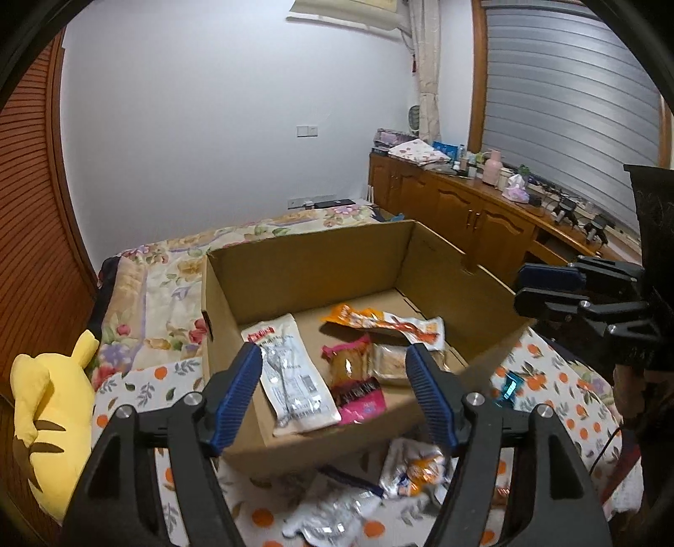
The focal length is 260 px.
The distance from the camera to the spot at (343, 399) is 25 centimetres.
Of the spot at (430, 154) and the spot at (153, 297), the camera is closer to the spot at (153, 297).
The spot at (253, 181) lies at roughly 180 centimetres from the camera.
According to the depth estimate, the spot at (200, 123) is 136 centimetres from the camera.
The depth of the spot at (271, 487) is 18 centimetres.
